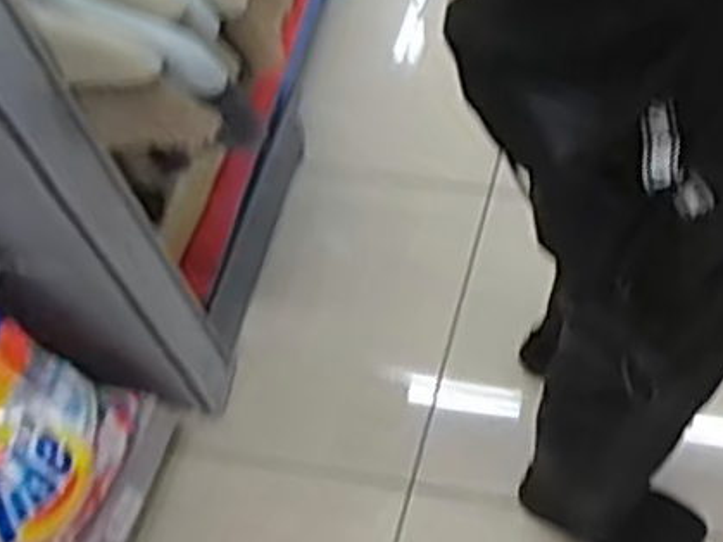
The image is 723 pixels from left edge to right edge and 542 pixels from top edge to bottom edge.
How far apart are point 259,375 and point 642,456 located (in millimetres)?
809

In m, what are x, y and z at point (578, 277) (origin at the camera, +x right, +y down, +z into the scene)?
(0.194, 0.005, 0.916)

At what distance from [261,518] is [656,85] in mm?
1201

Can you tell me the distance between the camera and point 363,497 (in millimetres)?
1674

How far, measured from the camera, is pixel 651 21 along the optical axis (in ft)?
2.17

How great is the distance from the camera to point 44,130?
1407 mm

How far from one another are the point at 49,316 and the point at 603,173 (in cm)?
102.5

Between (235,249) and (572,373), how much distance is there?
0.87m

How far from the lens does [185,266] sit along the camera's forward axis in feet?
6.04

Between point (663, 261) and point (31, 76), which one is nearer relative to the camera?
point (663, 261)

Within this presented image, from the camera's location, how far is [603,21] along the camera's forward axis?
2.185ft

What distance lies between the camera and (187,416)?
1749mm

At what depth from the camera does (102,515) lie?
5.196 feet

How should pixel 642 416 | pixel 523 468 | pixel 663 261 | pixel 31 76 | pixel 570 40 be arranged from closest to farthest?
pixel 570 40, pixel 663 261, pixel 642 416, pixel 31 76, pixel 523 468

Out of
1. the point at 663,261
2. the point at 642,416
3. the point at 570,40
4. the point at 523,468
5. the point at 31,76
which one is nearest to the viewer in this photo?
the point at 570,40

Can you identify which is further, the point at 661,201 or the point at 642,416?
the point at 642,416

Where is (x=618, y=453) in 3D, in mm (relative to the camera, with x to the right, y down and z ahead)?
(303, 214, 1189)

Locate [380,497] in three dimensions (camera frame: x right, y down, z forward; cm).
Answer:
(3.3, 36.4, 166.5)

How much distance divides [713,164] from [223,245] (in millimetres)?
1239

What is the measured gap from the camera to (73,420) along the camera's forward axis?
149.9 cm

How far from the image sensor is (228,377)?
182.7 cm

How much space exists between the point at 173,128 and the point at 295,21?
30.66 inches

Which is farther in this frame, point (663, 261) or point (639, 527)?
point (639, 527)
